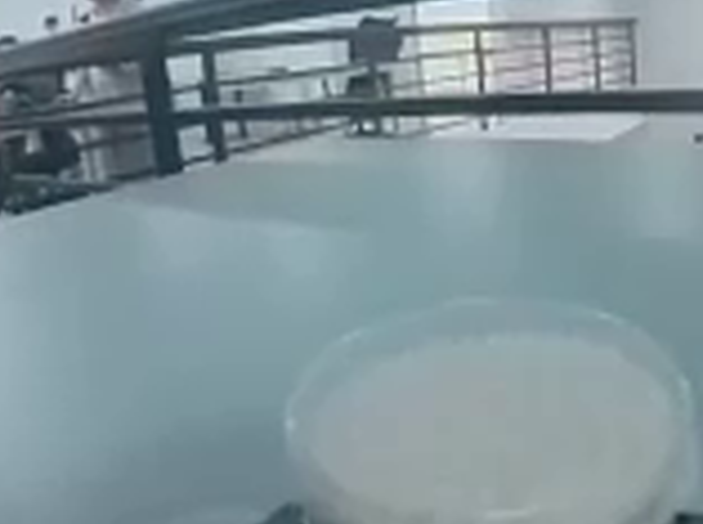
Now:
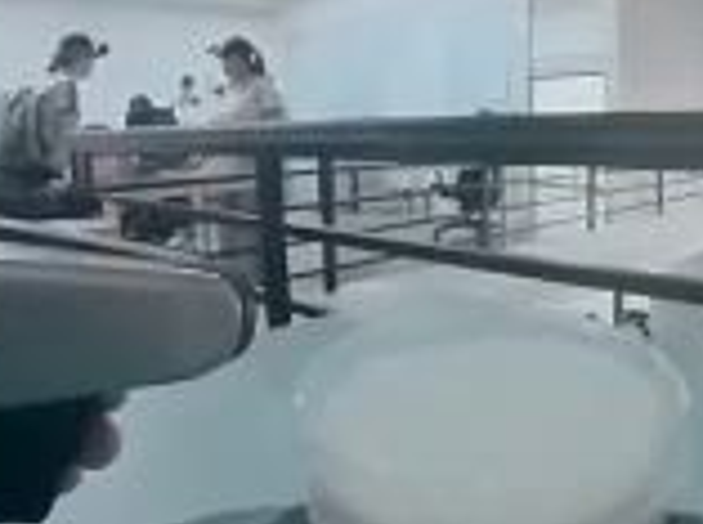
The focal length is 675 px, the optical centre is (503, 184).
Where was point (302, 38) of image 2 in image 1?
out of view
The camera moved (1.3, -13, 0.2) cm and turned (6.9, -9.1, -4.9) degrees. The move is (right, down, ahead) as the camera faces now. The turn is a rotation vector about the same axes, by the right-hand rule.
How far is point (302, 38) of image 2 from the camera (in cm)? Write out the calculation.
Match in image 1: out of view, so can't triangulate
Depth by eye ≈ 597.8 cm
